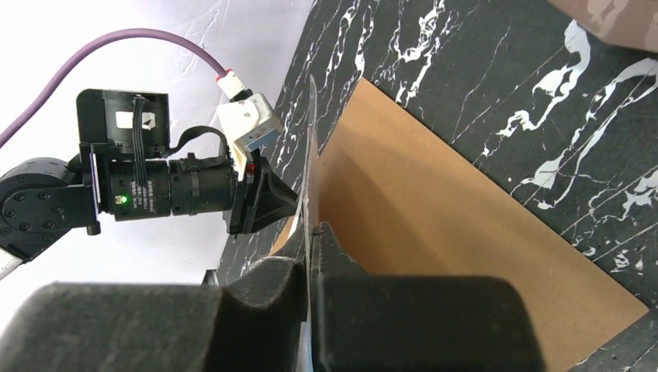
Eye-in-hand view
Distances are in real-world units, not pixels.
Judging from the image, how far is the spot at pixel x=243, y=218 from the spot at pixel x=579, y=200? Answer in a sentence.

The segment joining the spot at pixel x=243, y=218 and the spot at pixel x=579, y=200 has a length of 295 mm.

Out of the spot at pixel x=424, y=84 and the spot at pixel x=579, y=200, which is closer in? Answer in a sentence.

For the spot at pixel x=424, y=84 versus the spot at pixel x=579, y=200, closer to the camera is the spot at pixel x=579, y=200.

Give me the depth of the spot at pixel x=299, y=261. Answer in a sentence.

The camera is separated from the spot at pixel x=299, y=261 by 97 mm.

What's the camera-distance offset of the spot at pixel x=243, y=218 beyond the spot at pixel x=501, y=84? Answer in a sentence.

Measured from the camera, the spot at pixel x=243, y=218 sits behind the spot at pixel x=501, y=84 by 119 mm.

